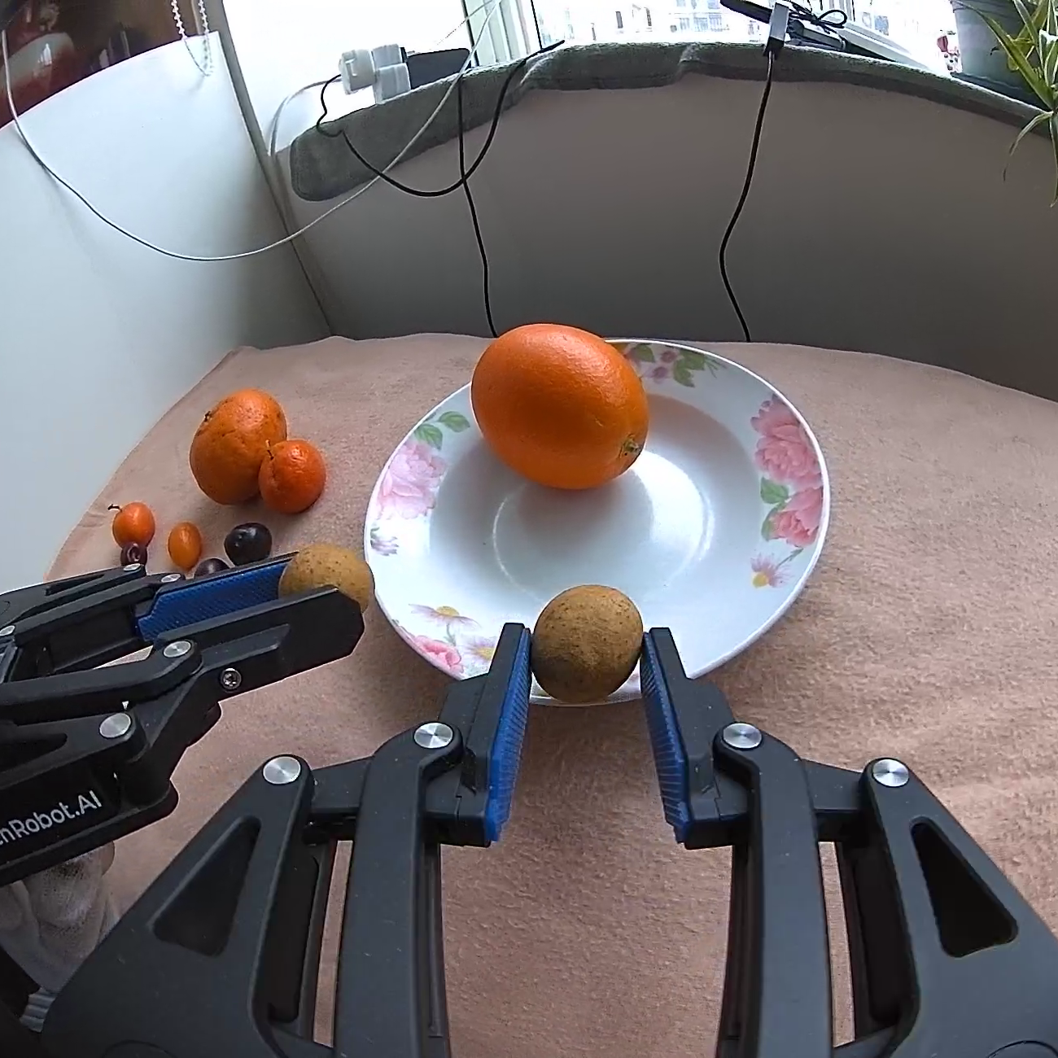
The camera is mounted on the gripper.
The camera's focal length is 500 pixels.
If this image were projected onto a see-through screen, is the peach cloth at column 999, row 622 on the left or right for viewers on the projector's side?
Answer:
Right
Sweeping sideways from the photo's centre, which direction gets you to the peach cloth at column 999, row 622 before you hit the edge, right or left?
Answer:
Right
